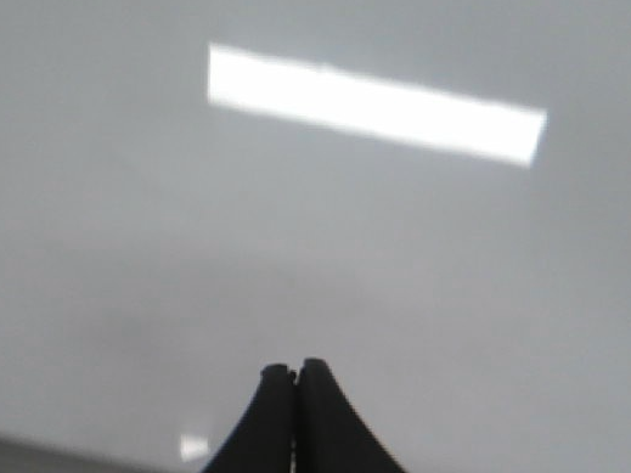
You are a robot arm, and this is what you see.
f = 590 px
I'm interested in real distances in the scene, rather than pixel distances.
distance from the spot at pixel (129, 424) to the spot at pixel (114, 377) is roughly 1.5 centimeters
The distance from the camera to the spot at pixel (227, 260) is 18.9 centimeters.
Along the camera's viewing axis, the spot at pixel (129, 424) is 17.6 centimeters out.
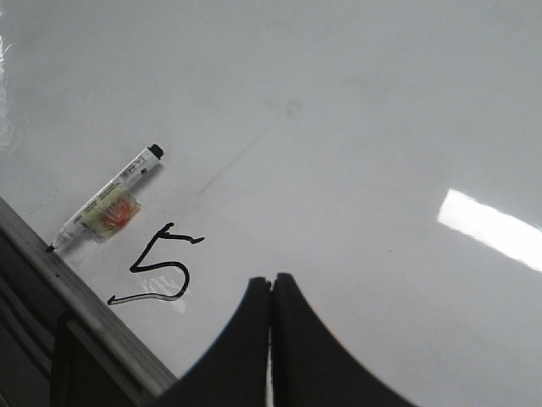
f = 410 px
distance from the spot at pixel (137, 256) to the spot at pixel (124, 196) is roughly 5.7 centimeters
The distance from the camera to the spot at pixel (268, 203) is 34.8 centimeters.
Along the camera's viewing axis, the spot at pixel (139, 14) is 50.3 centimeters out.
